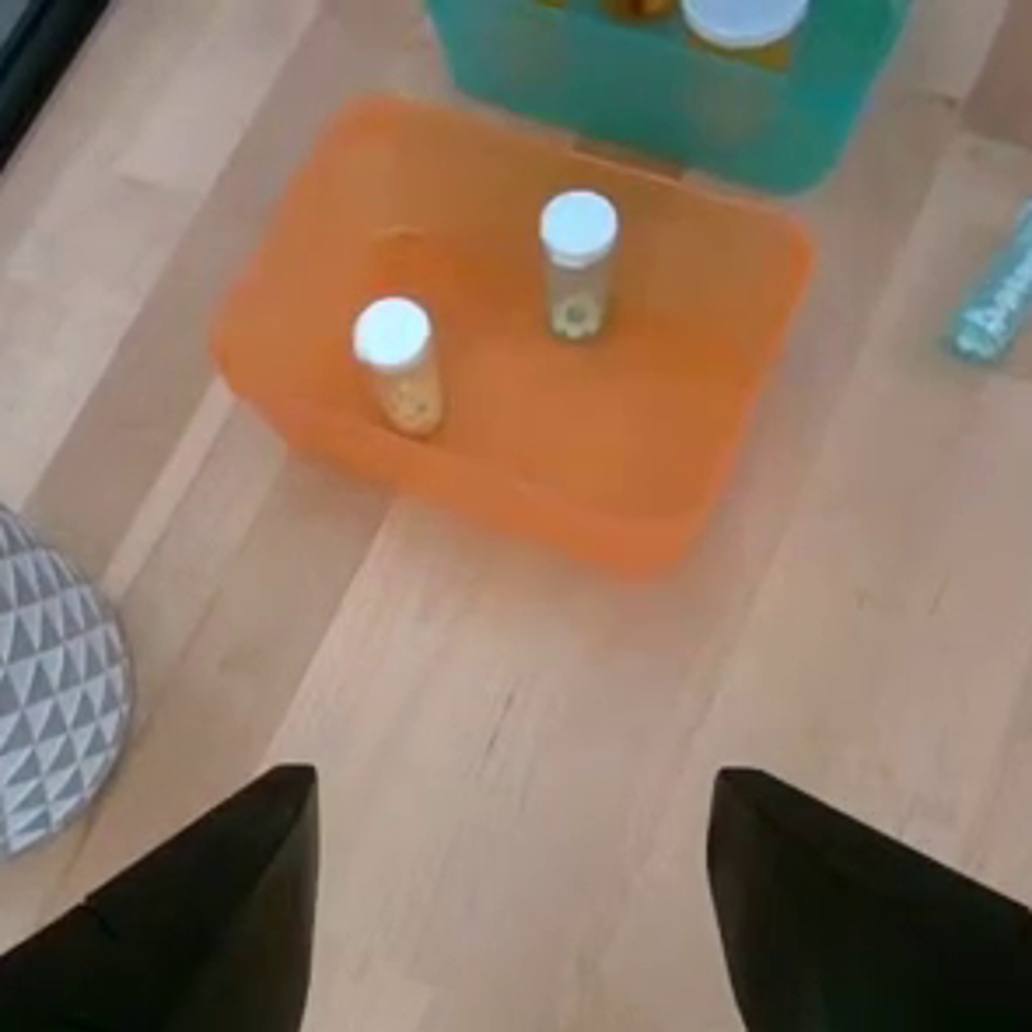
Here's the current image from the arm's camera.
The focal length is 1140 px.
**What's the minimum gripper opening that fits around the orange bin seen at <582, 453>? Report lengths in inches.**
5.3 inches

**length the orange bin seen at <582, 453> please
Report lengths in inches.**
7.6 inches

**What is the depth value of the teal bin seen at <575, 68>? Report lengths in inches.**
17.6 inches

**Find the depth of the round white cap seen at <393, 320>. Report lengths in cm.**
39.4 centimeters

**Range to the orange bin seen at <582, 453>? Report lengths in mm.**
441 millimeters

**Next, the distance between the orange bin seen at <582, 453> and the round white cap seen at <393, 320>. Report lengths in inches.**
3.7 inches

